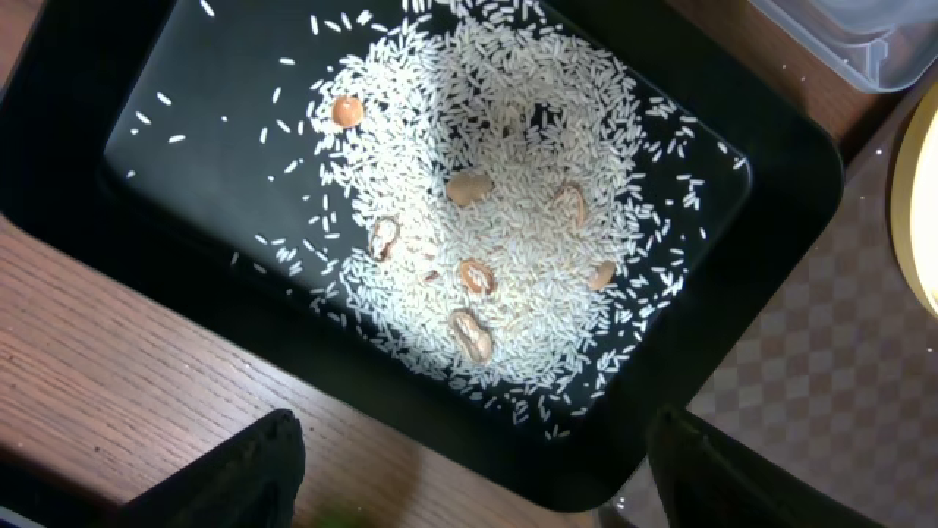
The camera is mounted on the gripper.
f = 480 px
> gripper has to go right for the black tray seen at column 82, row 59? True or false?
False
> How much approach distance remains between the fingertips and the black tray seen at column 82, row 59, in cm? Number only.
10.9
